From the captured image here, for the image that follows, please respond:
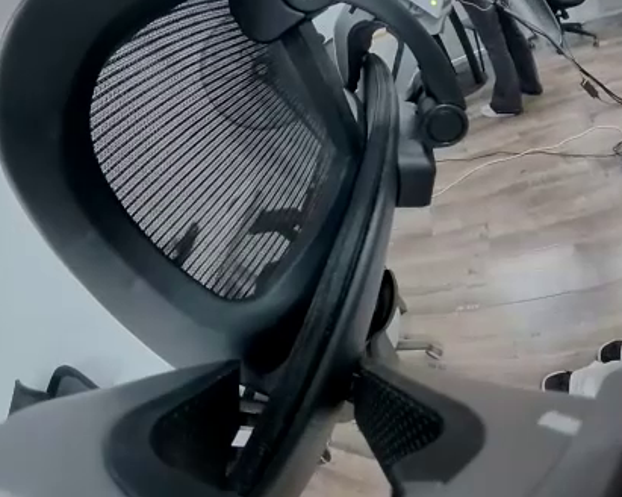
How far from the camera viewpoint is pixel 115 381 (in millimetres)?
668

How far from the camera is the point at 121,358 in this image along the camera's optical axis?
722mm

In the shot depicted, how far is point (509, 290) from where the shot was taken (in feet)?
2.223

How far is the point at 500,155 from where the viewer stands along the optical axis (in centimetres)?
96.4

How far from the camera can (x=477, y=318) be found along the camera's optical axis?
0.713 metres

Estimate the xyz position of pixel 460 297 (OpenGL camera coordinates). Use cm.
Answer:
(59.4, -19.3, -80.6)

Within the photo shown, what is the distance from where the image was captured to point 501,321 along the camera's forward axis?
2.116ft

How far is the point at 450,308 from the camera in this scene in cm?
82.0

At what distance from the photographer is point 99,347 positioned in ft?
2.182

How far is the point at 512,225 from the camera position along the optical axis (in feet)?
2.551
